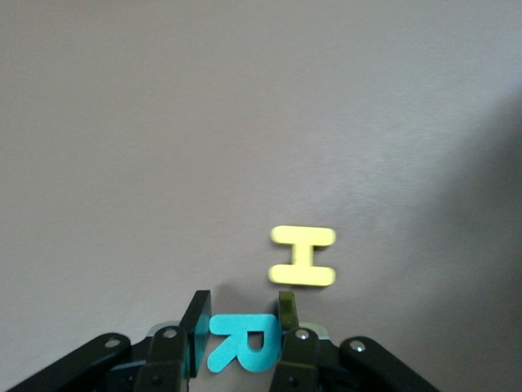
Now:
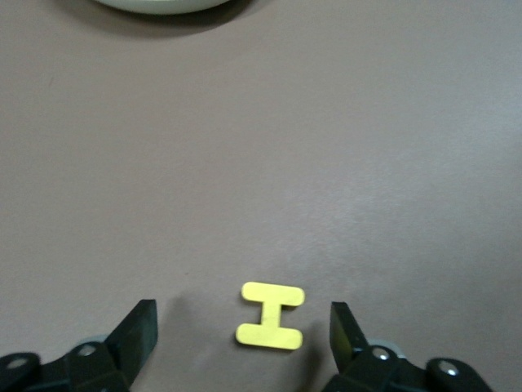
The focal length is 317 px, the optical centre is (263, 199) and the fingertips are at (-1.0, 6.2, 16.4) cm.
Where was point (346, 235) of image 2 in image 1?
[375, 174]
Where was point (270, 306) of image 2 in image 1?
[302, 247]
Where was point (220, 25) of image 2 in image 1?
out of view
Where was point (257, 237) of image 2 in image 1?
[284, 182]
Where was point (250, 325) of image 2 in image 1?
[283, 265]
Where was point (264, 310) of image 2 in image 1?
[296, 251]
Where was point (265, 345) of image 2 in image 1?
[299, 283]
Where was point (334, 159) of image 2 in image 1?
[360, 96]
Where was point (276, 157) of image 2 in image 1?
[297, 100]
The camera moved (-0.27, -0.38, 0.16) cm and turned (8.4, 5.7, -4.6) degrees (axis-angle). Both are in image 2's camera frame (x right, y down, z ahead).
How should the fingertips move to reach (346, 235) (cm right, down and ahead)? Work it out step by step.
Match in image 1: (375, 174)
Lens distortion: small
Without the rotation = (375, 174) rotated by (-8.4, -5.7, 4.6) degrees = (340, 228)
Shift in y = 228 - 235 = -7 px, too small to triangulate
Depth ~ 18.3 cm
Right of the camera = (x - centre x) * depth / focal length = (346 - 263) * 18.3 / 317 = 4.8 cm
Down from the camera = (y - centre y) * depth / focal length = (235 - 199) * 18.3 / 317 = 2.1 cm
From the fingertips = (right, down, depth) - fingertips = (4.8, 2.1, 18.3) - (-1.0, 6.2, 16.4) = (5.8, -4.1, 1.9) cm
If I closed now, would that point be between the fingertips? no
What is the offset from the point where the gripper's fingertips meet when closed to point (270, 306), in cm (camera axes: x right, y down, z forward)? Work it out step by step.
Match in image 1: (302, 247)
Lens distortion: small
Without the rotation = (302, 247) rotated by (-8.4, -5.7, 4.6) degrees = (265, 297)
Shift in y = 297 - 306 = -9 px, too small to triangulate
Depth ~ 15.6 cm
Right of the camera = (x - centre x) * depth / focal length = (270 - 263) * 15.6 / 317 = 0.3 cm
Down from the camera = (y - centre y) * depth / focal length = (306 - 199) * 15.6 / 317 = 5.3 cm
From the fingertips = (right, down, depth) - fingertips = (0.3, 5.3, 15.6) - (-1.0, 6.2, 16.4) = (1.3, -0.9, -0.8) cm
If I closed now, would that point be between the fingertips? yes
